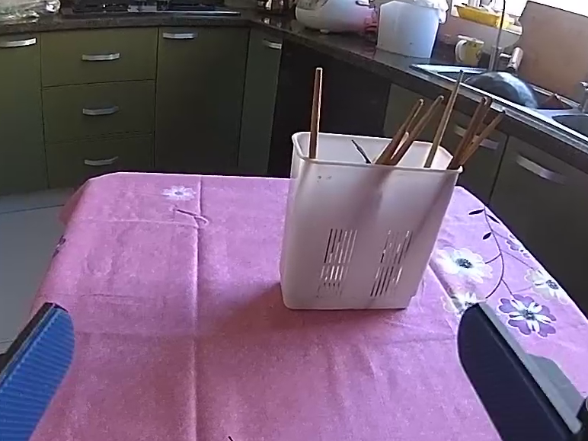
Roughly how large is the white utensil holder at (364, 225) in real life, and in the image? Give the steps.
True size ≈ 16.2 cm
Edges: (361, 307), (378, 138)
Size in the image = √((378 − 361)² + (307 − 138)²) = 170 px
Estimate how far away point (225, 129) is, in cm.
211.1
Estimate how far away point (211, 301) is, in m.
0.432
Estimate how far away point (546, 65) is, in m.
1.255
